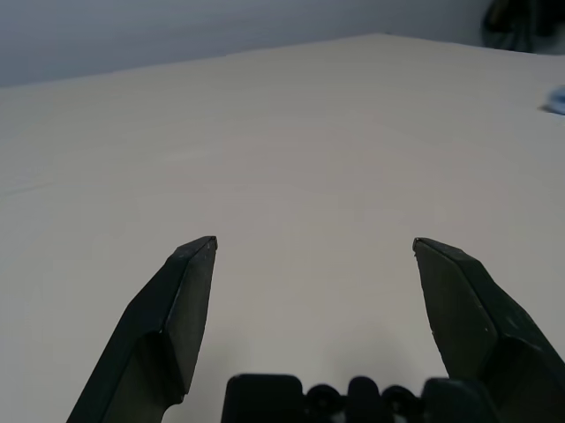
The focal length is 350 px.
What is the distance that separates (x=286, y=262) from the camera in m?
0.246

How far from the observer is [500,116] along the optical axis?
43.8cm

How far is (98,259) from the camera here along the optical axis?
262 mm

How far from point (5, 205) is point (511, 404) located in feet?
1.387

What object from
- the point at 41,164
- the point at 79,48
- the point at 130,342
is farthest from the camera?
the point at 79,48

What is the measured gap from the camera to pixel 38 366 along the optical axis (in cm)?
19.2

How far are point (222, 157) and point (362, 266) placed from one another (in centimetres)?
22.4

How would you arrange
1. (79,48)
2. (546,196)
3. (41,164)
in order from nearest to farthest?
(546,196)
(41,164)
(79,48)

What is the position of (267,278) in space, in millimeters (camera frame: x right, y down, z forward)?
(-11, 41, 235)

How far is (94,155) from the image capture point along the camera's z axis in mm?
424

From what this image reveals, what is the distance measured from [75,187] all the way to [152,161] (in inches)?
3.27

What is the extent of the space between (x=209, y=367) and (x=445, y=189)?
24.5 centimetres

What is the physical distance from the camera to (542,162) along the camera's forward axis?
0.336 m

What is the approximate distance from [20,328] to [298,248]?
18.5 centimetres

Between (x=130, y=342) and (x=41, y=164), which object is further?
(x=41, y=164)

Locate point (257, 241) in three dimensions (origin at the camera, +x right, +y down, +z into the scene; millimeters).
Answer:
(-20, 19, 267)

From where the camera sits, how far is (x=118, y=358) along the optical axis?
0.224ft

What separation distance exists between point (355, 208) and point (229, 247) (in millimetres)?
109

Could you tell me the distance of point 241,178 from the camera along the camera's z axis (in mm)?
350

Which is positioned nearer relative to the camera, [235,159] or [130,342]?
[130,342]

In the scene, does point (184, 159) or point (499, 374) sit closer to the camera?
point (499, 374)

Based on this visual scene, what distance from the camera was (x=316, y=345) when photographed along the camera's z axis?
0.191 meters

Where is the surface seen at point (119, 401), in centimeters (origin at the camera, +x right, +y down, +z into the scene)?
(-3.0, 3.4, 6.4)
